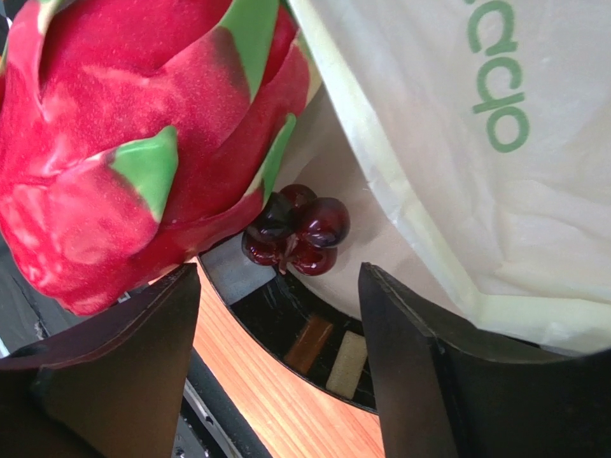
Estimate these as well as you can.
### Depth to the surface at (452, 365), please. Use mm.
68 mm

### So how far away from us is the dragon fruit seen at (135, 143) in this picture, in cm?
9.9 cm

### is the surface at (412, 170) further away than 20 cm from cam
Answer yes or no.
no

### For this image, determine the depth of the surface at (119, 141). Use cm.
10.1 cm

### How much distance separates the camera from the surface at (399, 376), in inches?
3.8 in

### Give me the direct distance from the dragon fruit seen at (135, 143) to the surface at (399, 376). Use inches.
3.3 in

